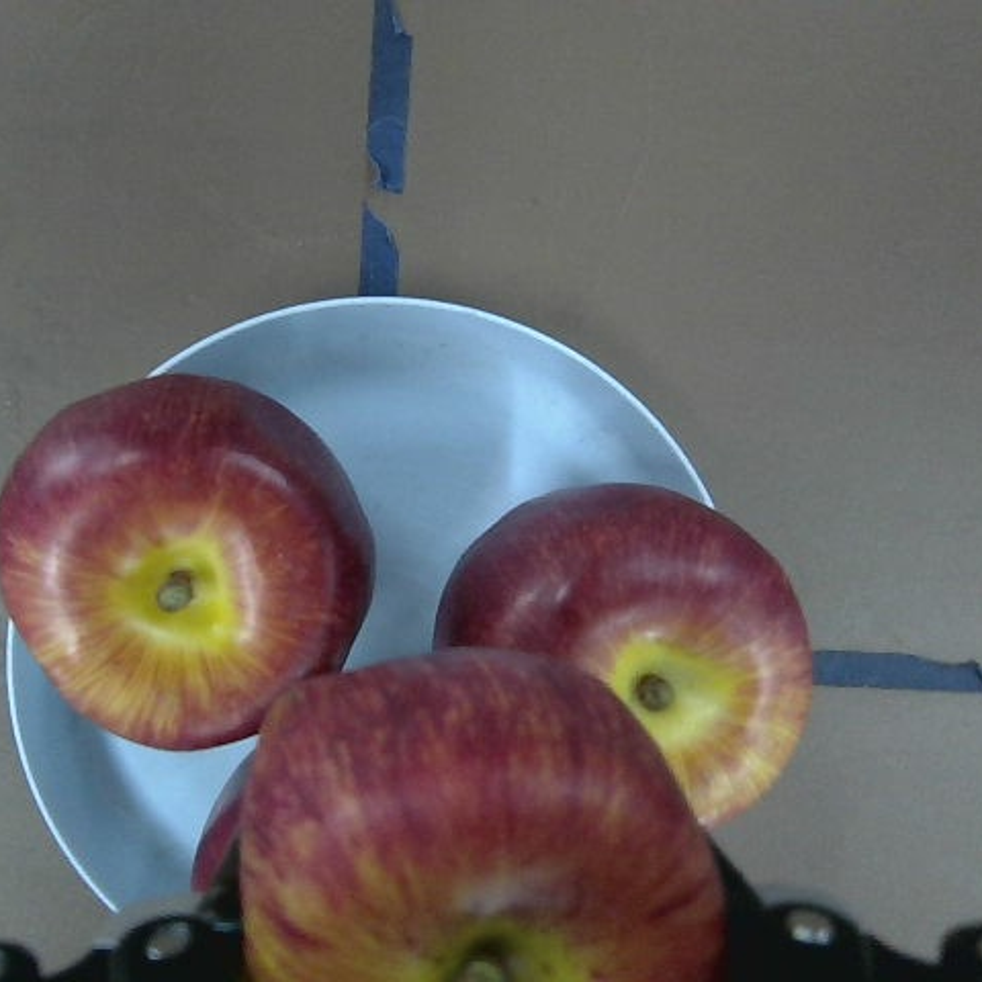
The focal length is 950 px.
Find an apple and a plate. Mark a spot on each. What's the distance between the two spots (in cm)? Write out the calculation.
Apple: at (185, 537), depth ≈ 17.9 cm
Plate: at (457, 414), depth ≈ 24.2 cm
Difference across the image ≈ 6.2 cm
Depth difference = 24.2 − 17.9 = 6.3 cm
Straight-line distance = √(difference across the image² + depth difference²) = √(6.2² + 6.3²) = 8.8 cm
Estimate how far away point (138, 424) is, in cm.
18.2
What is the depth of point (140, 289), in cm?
24.0
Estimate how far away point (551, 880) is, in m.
0.11
